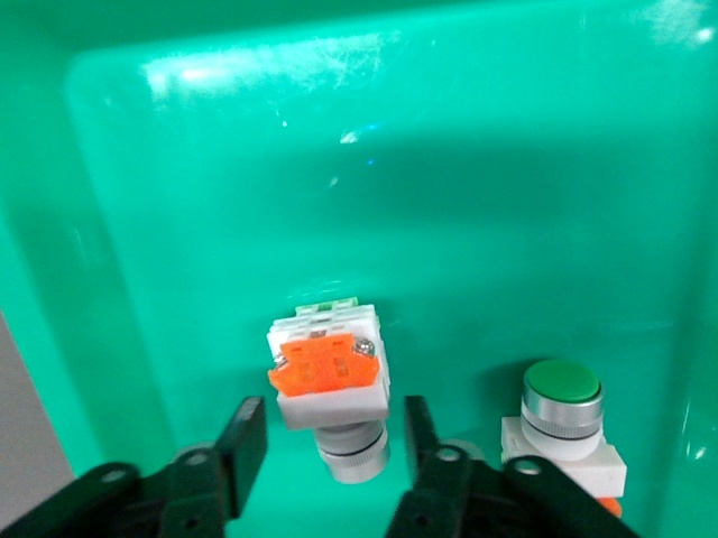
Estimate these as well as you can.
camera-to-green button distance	0.155 m.
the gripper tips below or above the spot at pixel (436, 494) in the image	Above.
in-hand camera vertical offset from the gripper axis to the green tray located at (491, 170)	Up: 0.098 m.
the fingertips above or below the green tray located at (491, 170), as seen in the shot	Below.
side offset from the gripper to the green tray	Right: 0.054 m.
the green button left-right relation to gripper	Right.
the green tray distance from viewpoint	0.145 m.
